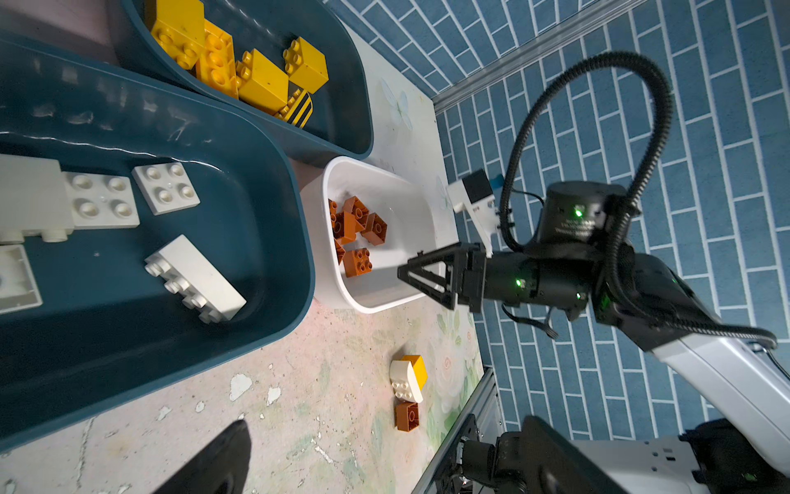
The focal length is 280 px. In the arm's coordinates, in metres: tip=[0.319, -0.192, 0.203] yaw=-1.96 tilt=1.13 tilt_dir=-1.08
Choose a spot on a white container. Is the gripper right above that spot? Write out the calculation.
White container: at (410, 237)
Spot straight below the gripper: (167, 396)
Offset right in the picture: about 0.296 m
Offset up in the picture: about 0.210 m
Picture right, in the arm's axes = (cos(yaw), sin(yaw)) = (cos(-1.96), sin(-1.96)) = (-0.379, -0.925)
Picture up, in the arm's axes = (-sin(yaw), cos(yaw)) = (0.925, -0.379)
Move = offset right * picture right + offset up * picture up = 0.296 * (-0.379, -0.925) + 0.210 * (0.925, -0.379) = (0.082, -0.353) m
Target = tip + move = (0.319, -0.192) + (0.082, -0.353) = (0.401, -0.545) m
Length of the move = sqrt(0.082^2 + (-0.353)^2) = 0.362 m
Lined up (within 0.02 m)? 0.362 >= 0.02, so no
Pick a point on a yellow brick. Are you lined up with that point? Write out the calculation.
Yellow brick: at (305, 60)
Spot straight below the gripper: (167, 396)
Offset right in the picture: about 0.054 m
Offset up in the picture: about 0.331 m
Picture right, in the arm's axes = (cos(yaw), sin(yaw)) = (cos(-1.96), sin(-1.96)) = (-0.379, -0.925)
Picture up, in the arm's axes = (-sin(yaw), cos(yaw)) = (0.925, -0.379)
Move = offset right * picture right + offset up * picture up = 0.054 * (-0.379, -0.925) + 0.331 * (0.925, -0.379) = (0.286, -0.175) m
Target = tip + move = (0.319, -0.192) + (0.286, -0.175) = (0.605, -0.367) m
Length of the move = sqrt(0.286^2 + (-0.175)^2) = 0.335 m
Lined up (within 0.02 m)? 0.335 >= 0.02, so no
